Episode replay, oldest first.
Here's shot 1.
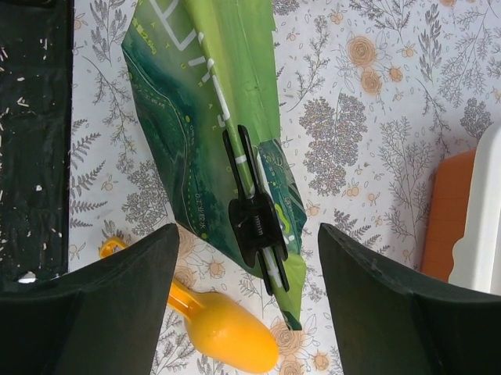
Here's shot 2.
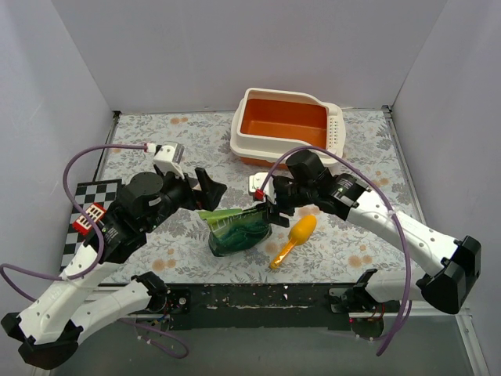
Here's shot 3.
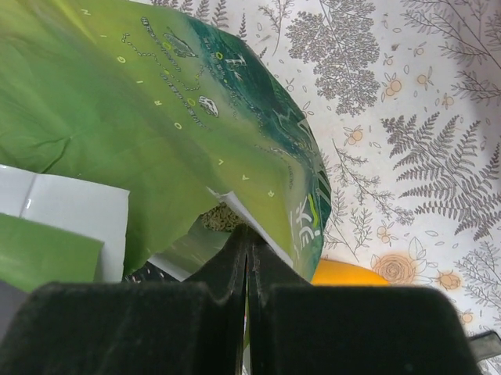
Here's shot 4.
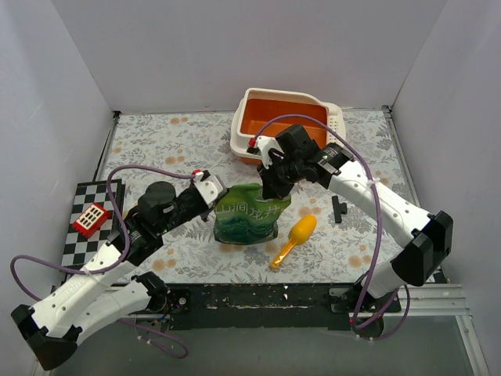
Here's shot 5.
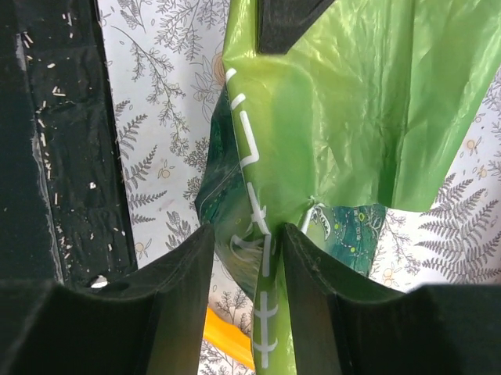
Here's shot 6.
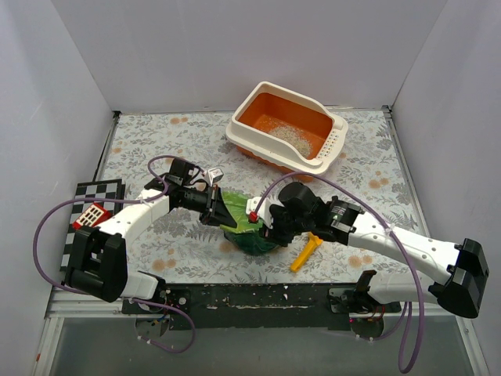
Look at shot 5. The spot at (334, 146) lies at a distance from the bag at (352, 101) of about 2 centimeters.
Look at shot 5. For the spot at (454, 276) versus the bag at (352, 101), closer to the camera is the bag at (352, 101).
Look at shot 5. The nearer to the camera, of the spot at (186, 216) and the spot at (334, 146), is the spot at (334, 146).
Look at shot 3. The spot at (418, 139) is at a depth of 31 centimeters.
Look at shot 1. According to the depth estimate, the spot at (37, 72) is 31 centimeters from the camera.
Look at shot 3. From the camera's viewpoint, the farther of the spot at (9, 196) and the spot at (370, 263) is the spot at (370, 263).
